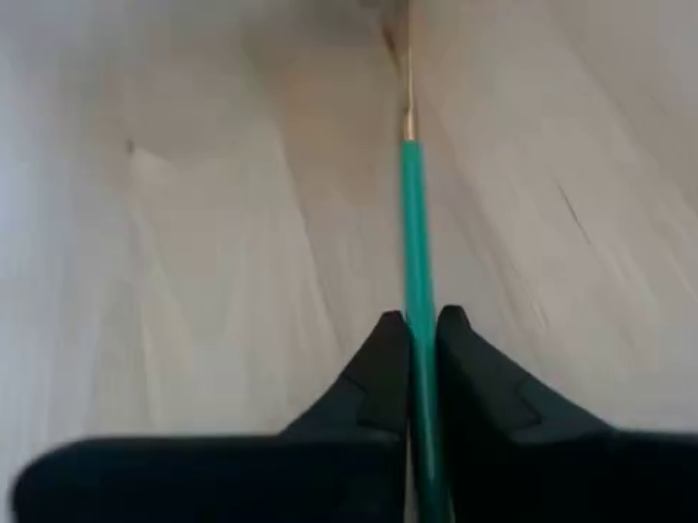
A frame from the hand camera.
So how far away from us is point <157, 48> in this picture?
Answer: 121 mm
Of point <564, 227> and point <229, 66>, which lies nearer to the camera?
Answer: point <564, 227>
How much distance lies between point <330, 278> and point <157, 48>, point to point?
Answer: 77 mm
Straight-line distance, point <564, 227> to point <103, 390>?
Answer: 93 mm
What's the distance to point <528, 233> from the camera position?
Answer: 90 mm
